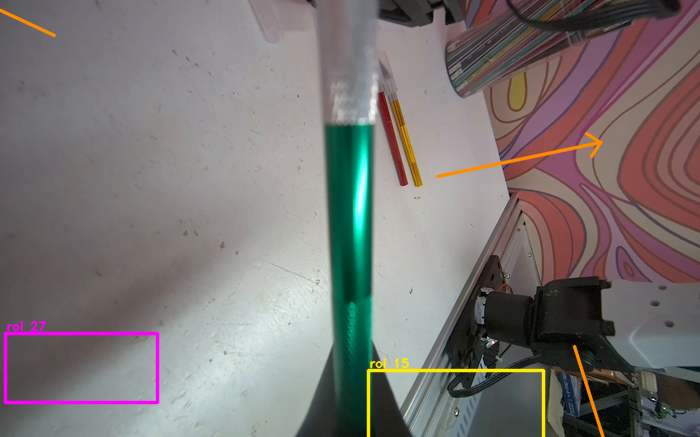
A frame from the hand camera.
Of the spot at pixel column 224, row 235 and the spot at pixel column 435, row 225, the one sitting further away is the spot at pixel column 435, row 225.
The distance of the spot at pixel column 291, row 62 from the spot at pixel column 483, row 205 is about 36.4 cm.
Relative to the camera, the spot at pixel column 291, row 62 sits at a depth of 19.2 cm.
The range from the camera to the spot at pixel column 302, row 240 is 18.6 cm.
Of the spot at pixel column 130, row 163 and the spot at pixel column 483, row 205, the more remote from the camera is the spot at pixel column 483, row 205.
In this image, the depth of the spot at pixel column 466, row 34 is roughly 35.0 cm.
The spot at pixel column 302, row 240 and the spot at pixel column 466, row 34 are 36.9 cm apart.
